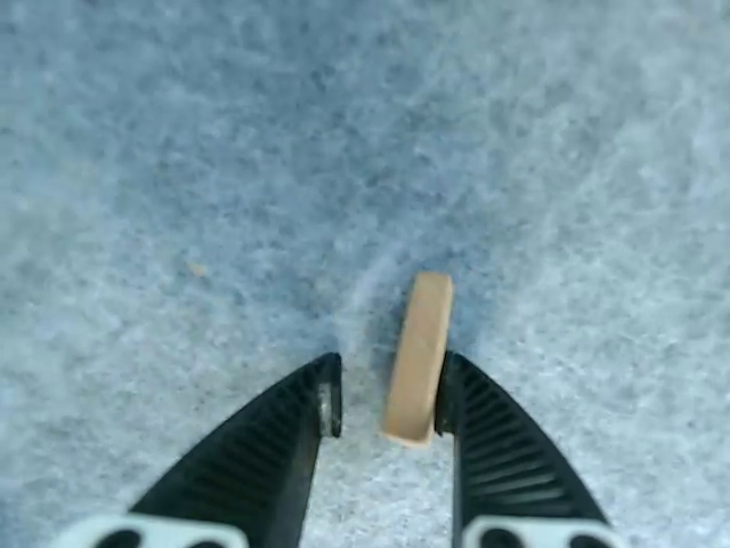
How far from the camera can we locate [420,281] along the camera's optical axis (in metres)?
0.110

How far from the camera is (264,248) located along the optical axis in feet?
0.357

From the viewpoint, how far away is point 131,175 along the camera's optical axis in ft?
0.338

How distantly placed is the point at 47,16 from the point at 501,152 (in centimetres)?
8.6

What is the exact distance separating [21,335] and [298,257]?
7.0cm

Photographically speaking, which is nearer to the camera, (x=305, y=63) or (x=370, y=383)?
(x=305, y=63)

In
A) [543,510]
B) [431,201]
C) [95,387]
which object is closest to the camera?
[543,510]

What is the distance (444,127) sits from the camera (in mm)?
96

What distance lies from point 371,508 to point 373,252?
76 millimetres

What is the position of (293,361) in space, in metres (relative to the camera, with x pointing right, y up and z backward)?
(-0.020, -0.020, -0.121)

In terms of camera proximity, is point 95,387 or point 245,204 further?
point 95,387

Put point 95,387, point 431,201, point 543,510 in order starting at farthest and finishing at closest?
point 95,387
point 431,201
point 543,510

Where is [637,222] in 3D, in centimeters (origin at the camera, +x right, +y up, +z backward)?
(5.1, 1.0, -10.2)

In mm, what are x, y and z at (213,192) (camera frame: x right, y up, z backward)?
(-33, 17, -104)

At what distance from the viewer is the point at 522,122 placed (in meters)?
0.095

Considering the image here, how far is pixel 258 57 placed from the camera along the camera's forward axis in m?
0.093

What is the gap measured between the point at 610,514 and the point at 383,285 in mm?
89

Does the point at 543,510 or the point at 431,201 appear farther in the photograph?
the point at 431,201

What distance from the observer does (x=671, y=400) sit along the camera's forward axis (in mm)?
119

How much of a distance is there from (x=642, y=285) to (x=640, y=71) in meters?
0.043

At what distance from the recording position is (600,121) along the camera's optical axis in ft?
0.310

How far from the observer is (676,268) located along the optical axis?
0.346ft

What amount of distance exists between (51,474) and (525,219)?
140 mm
